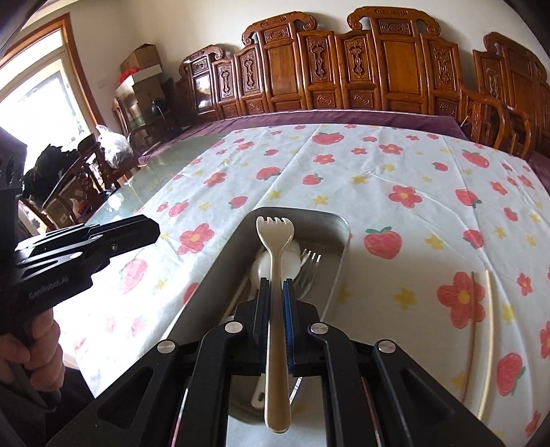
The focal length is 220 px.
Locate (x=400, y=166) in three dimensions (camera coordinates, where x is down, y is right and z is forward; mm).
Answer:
(-110, 236, 350)

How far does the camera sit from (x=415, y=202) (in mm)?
278

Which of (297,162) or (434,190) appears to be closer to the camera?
(434,190)

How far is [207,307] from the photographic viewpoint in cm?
20.4

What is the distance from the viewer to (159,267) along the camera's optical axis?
30.5cm

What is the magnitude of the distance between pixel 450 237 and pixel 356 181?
7.17 inches

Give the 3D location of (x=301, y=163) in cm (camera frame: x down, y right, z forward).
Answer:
(-12.2, 5.3, 42.9)

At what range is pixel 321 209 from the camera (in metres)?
0.315

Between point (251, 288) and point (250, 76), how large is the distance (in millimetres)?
1451

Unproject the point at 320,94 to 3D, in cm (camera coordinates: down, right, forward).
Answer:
(-74.8, 26.0, 108.0)

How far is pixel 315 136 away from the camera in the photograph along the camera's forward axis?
1.719 ft

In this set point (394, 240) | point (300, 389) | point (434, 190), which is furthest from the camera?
point (434, 190)

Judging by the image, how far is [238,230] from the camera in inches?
9.51

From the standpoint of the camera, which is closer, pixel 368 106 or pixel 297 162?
pixel 297 162

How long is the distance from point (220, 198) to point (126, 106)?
5.991 feet

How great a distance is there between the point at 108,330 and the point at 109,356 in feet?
0.159

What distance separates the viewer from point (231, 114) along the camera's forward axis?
1.442 meters

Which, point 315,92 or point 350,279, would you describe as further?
point 315,92

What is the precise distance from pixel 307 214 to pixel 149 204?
0.429 m

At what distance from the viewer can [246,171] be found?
1.508 ft

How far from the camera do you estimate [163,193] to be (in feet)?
1.662

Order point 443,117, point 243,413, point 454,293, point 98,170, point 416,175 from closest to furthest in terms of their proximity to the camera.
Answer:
point 243,413, point 454,293, point 416,175, point 443,117, point 98,170

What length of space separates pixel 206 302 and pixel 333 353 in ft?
0.558
